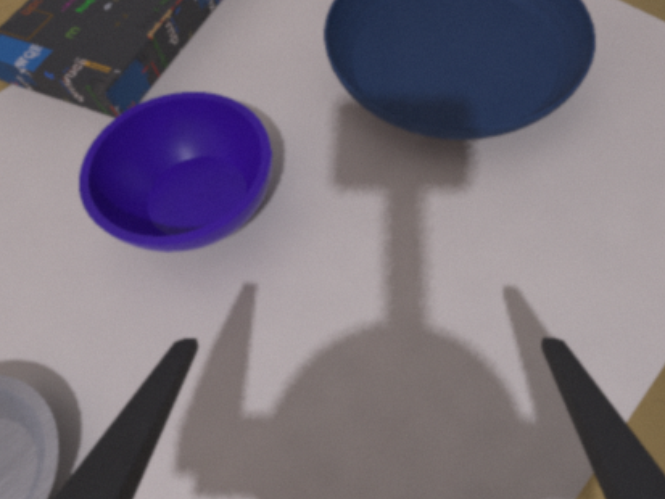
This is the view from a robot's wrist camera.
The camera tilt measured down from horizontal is 60 degrees.
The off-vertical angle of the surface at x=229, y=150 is 42 degrees.
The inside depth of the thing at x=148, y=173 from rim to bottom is 0.024 m.
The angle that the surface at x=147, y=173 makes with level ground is 47 degrees.
